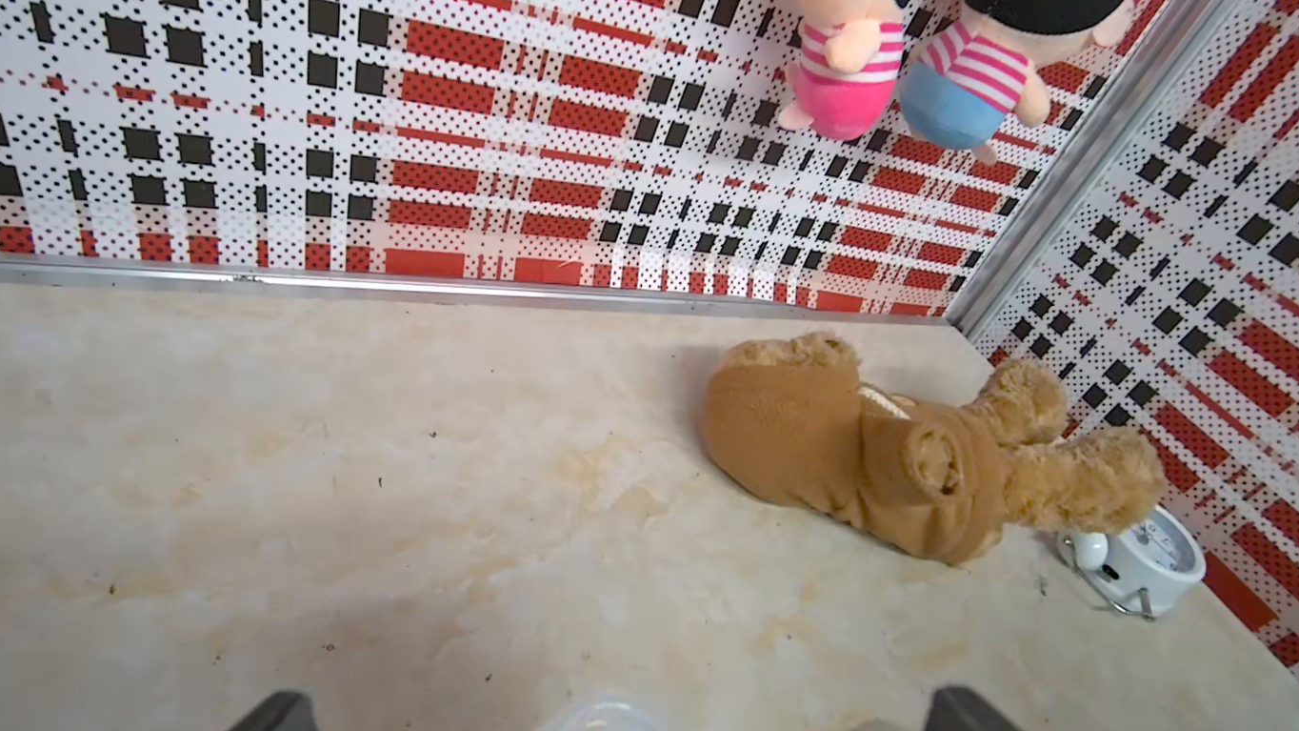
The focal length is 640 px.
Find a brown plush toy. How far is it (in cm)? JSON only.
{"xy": [927, 475], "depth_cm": 37.4}
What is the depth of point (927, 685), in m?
0.396
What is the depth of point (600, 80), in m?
0.520
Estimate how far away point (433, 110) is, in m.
0.493
